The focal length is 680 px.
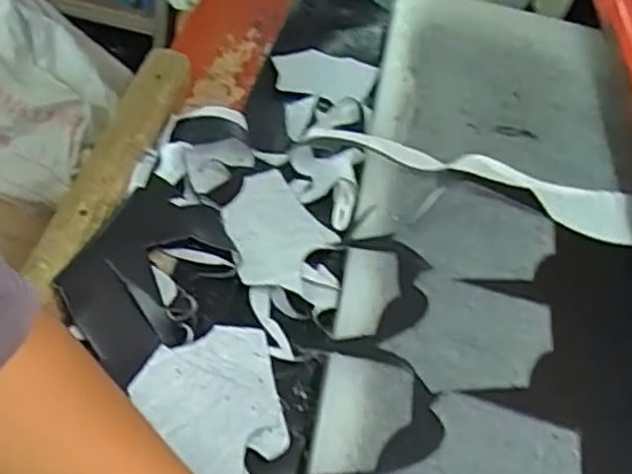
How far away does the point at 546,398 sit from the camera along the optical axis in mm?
511

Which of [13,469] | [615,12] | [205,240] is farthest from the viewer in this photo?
[615,12]

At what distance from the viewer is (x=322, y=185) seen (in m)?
0.652

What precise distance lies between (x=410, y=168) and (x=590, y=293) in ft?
0.633

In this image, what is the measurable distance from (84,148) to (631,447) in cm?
132.3

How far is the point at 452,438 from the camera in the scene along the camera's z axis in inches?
18.78

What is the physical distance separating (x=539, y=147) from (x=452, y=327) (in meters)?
0.279

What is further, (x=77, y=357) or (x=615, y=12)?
(x=615, y=12)

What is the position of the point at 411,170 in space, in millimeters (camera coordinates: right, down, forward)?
(90, -63, 652)

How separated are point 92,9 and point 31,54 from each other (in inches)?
7.60

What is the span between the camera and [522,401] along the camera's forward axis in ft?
1.669

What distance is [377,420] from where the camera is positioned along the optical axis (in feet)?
1.579

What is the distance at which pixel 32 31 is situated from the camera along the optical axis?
1540 mm

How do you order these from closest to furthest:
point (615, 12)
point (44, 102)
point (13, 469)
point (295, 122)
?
point (13, 469) < point (295, 122) < point (615, 12) < point (44, 102)

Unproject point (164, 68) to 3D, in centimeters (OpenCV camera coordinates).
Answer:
(-14.2, -15.9, 63.2)

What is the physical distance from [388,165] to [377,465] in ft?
0.962

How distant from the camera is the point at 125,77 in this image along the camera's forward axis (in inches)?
66.90

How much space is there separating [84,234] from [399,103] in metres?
0.372

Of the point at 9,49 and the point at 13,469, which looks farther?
the point at 9,49

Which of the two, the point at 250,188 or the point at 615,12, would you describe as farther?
the point at 615,12

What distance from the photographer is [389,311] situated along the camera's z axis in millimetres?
536

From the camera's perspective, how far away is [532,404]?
0.507 metres

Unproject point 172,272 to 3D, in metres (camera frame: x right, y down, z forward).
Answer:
(-0.116, 0.029, 0.544)
